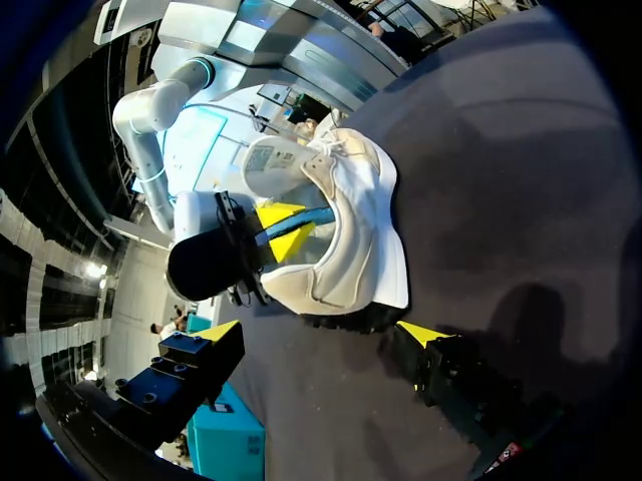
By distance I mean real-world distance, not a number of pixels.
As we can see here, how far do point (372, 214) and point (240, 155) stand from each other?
3405mm

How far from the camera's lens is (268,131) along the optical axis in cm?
274.3

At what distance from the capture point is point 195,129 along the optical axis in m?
1.575

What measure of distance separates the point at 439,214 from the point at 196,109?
7.481ft

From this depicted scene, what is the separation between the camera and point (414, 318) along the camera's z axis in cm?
16.6

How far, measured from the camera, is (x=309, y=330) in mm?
288

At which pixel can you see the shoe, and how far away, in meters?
(351, 215), 0.169 meters

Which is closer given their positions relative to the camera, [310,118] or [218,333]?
[218,333]

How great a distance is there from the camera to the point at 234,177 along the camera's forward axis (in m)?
3.229

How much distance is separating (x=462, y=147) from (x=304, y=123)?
8.160 feet

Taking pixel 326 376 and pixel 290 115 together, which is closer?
pixel 326 376

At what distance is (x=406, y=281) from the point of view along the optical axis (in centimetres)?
17.9

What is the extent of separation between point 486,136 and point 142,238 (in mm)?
7220

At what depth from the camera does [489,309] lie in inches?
4.48

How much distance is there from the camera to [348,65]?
0.486 metres

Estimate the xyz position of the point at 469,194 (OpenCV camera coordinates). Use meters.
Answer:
(0.136, -0.045, 0.152)

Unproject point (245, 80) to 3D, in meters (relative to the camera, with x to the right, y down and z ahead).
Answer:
(-0.235, -0.523, 0.492)

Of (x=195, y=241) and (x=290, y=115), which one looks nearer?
(x=195, y=241)
